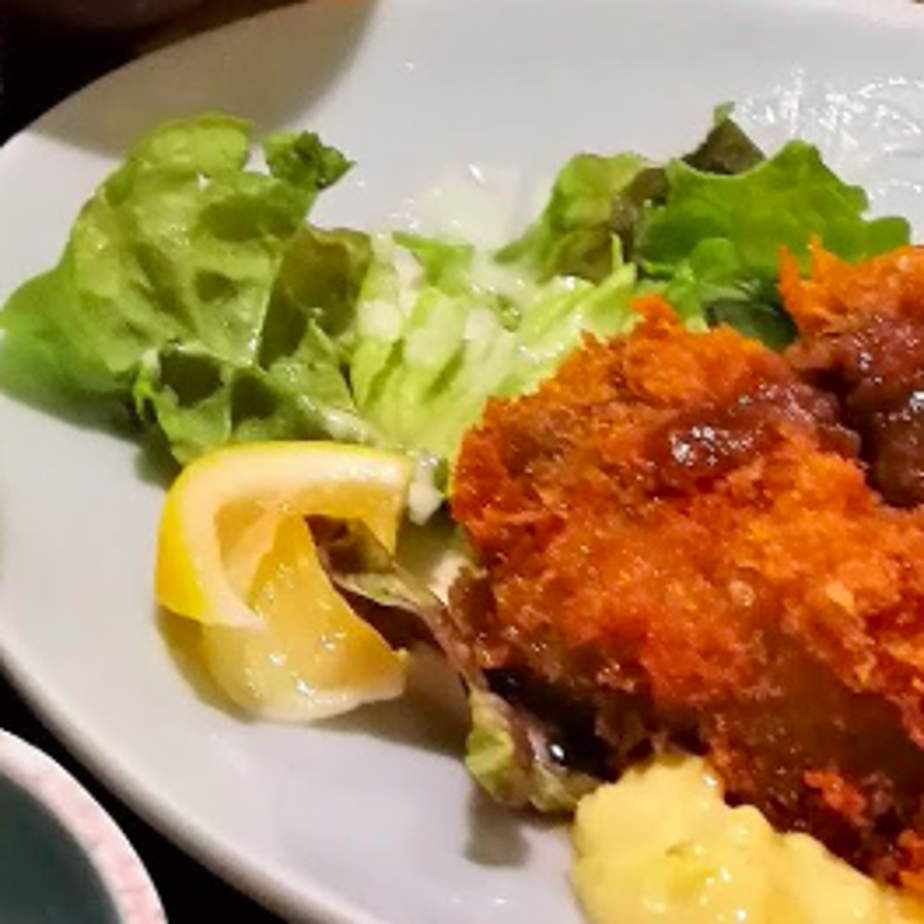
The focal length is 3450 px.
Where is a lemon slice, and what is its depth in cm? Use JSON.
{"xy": [281, 575], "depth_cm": 36.2}
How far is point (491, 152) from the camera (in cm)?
44.4
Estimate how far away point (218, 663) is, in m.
0.355
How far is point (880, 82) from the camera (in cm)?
44.8
